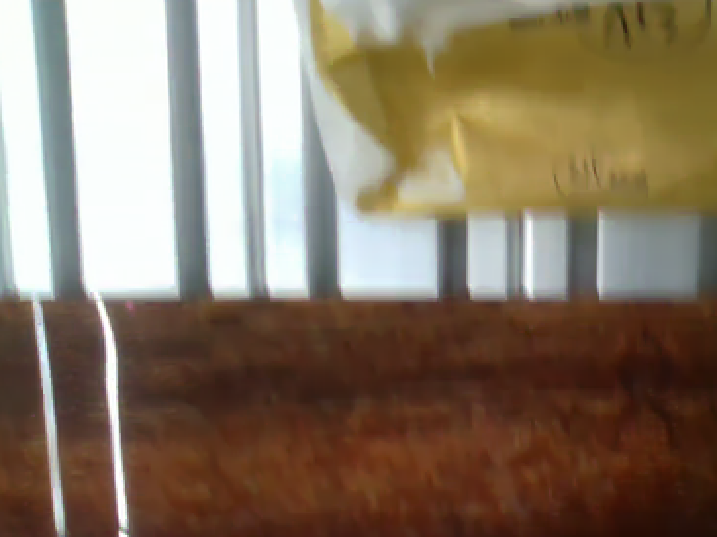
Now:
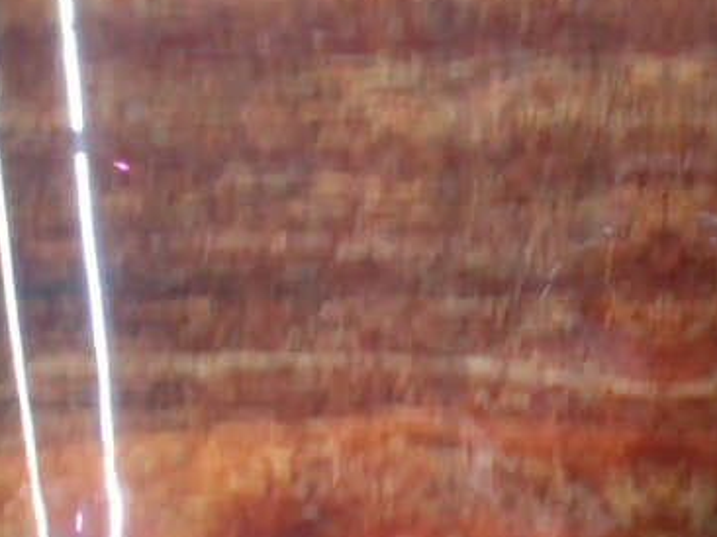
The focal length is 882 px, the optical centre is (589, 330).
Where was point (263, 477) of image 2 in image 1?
out of view
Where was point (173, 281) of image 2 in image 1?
out of view
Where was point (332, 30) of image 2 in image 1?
[361, 535]
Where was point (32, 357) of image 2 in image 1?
out of view
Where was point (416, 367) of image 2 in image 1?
out of view
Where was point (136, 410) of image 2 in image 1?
out of view
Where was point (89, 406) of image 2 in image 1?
out of view
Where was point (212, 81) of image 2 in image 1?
out of view
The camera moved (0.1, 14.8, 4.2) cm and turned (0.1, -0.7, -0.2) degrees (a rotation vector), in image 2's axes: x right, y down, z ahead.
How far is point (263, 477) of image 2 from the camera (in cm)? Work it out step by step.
Match in image 1: out of view, so can't triangulate
Depth ≈ 26.3 cm
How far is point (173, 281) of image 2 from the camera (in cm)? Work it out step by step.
Match in image 1: out of view, so can't triangulate
Depth ≈ 25.5 cm
